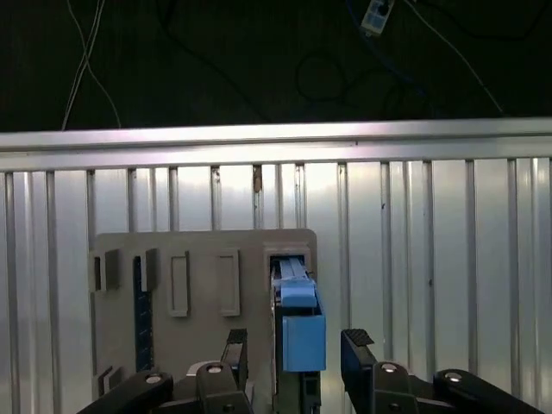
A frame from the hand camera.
The depth of the upright disk @ (297, 297) is 6.3 in.
The depth of the spot at pixel (454, 249) is 12.5 in.
The depth of the spot at pixel (387, 266) is 12.6 in.
The depth of the spot at pixel (53, 44) is 45.5 in.
The depth of the spot at pixel (65, 67) is 45.4 in.
The depth of the spot at pixel (258, 353) is 12.2 in.
Along the camera's viewing axis, the spot at pixel (132, 193) is 12.9 in out.
